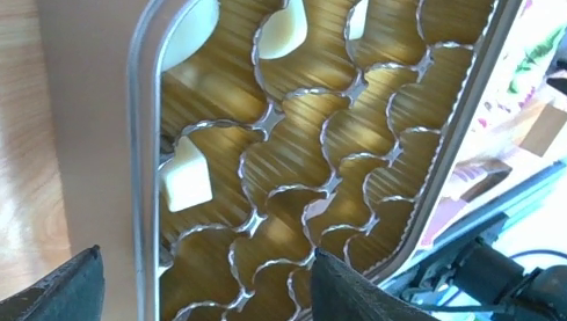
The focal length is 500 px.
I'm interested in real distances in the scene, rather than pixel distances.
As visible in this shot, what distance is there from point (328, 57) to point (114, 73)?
9.9 cm

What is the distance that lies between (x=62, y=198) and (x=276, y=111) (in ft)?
0.286

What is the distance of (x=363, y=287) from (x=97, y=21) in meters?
0.089

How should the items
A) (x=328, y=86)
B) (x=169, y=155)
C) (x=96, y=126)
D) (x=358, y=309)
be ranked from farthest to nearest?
1. (x=328, y=86)
2. (x=169, y=155)
3. (x=96, y=126)
4. (x=358, y=309)

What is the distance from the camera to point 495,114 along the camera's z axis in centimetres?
45.5

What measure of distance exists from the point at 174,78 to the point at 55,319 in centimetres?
9.6

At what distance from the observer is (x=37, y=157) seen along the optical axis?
0.161 m

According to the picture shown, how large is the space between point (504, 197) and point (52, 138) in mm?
644

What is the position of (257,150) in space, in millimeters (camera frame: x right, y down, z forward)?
(-11, -4, 208)

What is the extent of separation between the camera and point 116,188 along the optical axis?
0.137 meters

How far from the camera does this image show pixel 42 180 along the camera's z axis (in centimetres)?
16.7

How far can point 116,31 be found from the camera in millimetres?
116

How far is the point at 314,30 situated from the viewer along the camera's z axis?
0.189m

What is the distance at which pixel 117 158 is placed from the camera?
0.131 metres

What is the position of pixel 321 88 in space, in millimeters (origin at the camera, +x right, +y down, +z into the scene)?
(14, -28, 204)

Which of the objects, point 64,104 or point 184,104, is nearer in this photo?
point 64,104

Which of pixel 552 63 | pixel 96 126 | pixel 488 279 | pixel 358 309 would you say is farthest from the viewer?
pixel 488 279

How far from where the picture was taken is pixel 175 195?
16.7 centimetres

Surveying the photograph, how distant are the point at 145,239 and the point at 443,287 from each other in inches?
22.49

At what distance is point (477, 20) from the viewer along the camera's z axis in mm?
216

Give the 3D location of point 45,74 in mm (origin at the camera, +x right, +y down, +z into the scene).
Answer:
(-74, -27, 150)

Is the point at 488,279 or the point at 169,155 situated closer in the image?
the point at 169,155
